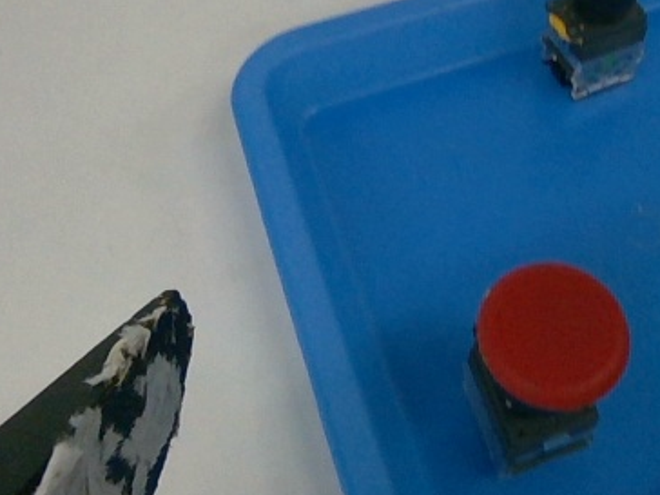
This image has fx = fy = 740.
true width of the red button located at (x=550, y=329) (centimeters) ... 3.8
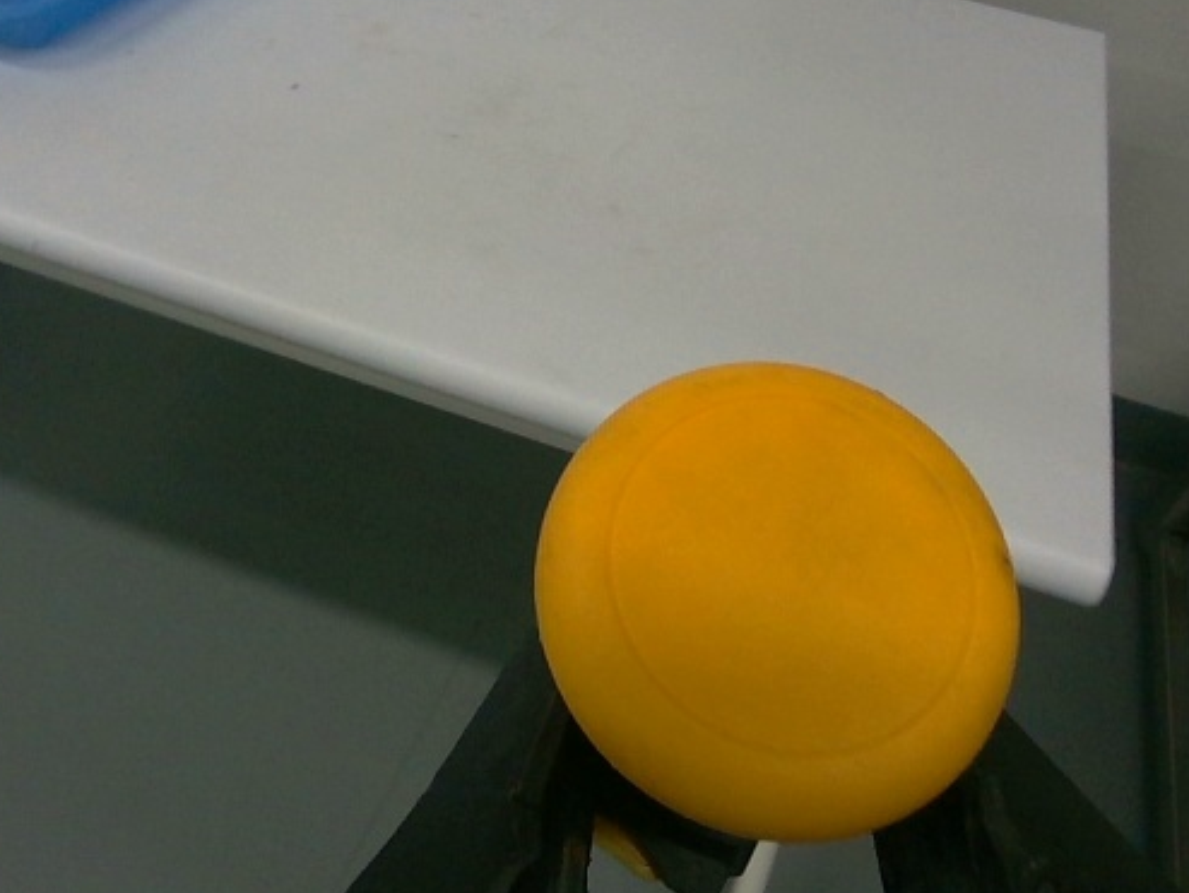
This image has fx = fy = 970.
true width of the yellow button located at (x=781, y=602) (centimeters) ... 3.6
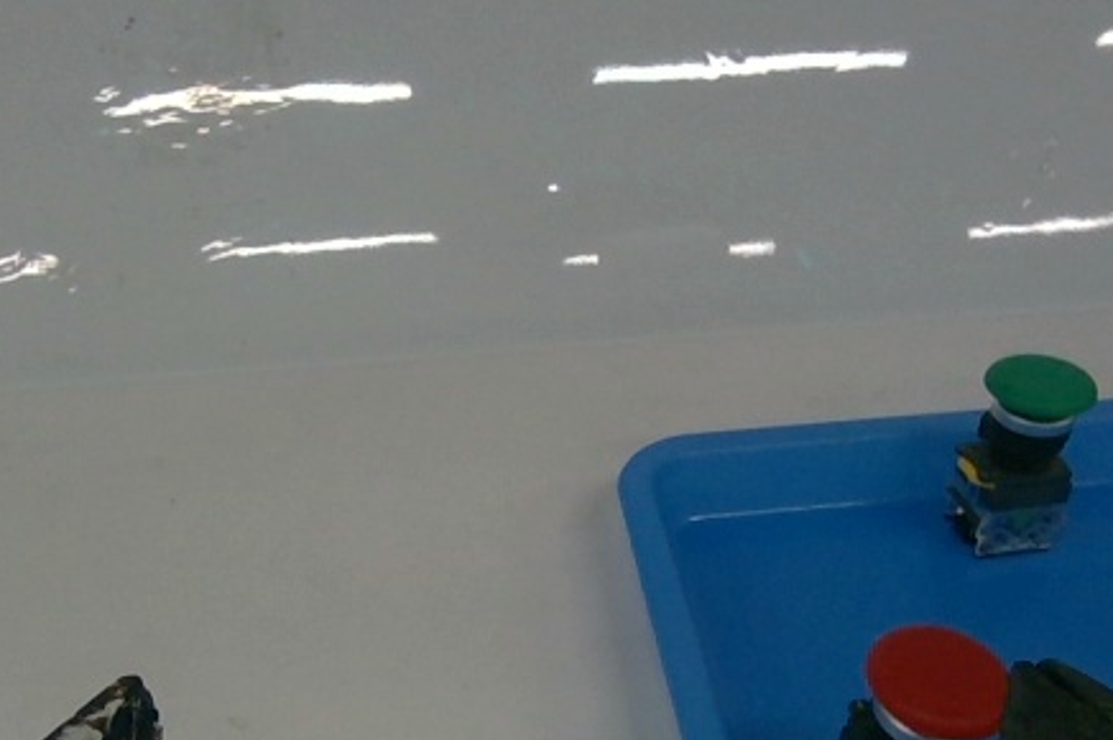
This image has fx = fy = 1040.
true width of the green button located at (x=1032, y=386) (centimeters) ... 3.8
